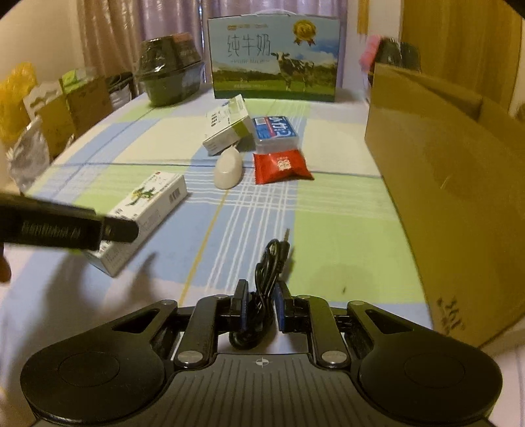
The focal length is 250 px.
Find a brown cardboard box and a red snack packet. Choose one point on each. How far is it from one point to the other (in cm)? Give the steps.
Brown cardboard box: pixel (449, 153), depth ≈ 12.6 cm
Red snack packet: pixel (274, 166), depth ≈ 26.6 cm
Difference in the image plane ≈ 11.4 cm
Depth difference = 26.6 − 12.6 = 14.0 cm
Straight-line distance = √(difference in the image plane² + depth difference²) = √(11.4² + 14.0²) = 18.1 cm
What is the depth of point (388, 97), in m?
0.22
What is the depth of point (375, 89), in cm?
26.5
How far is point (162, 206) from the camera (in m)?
0.22
